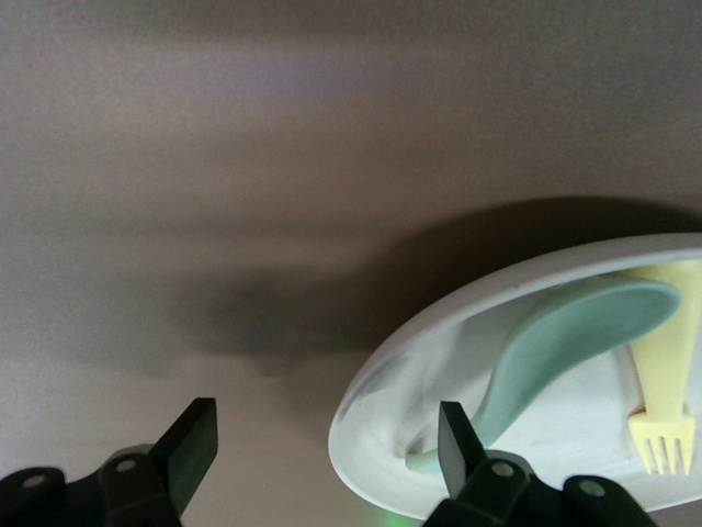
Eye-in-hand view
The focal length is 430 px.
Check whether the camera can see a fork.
Yes.
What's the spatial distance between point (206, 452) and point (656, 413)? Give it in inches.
It comes to 7.3 inches.
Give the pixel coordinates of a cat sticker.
I can't tell, because I don't see any cat sticker.
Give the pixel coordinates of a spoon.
(570, 335)
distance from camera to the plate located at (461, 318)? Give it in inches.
Roughly 4.5 inches.
